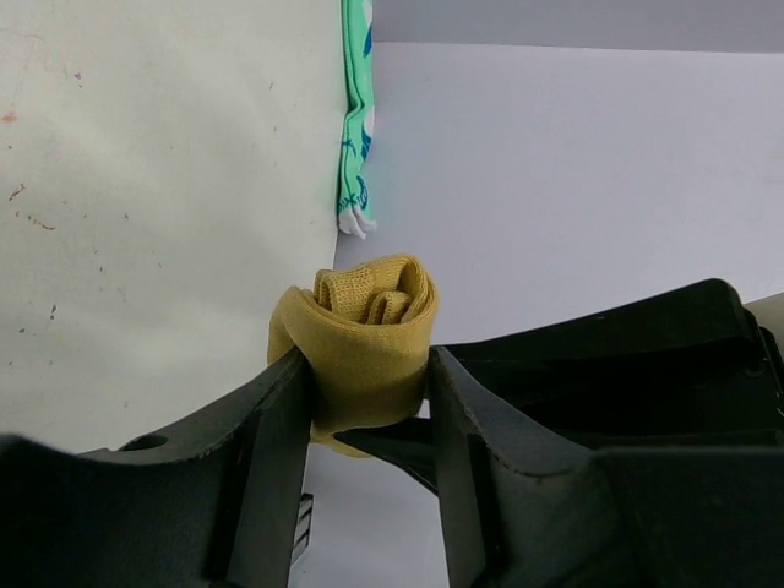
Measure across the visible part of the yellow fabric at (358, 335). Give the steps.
Real span: about 4.9 cm
Edges: (322, 271), (405, 418)
Span in the image = sqrt((405 - 322)^2 + (418 - 271)^2) = 169 px
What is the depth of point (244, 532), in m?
0.08
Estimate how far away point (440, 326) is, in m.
0.69
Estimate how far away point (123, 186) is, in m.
0.24
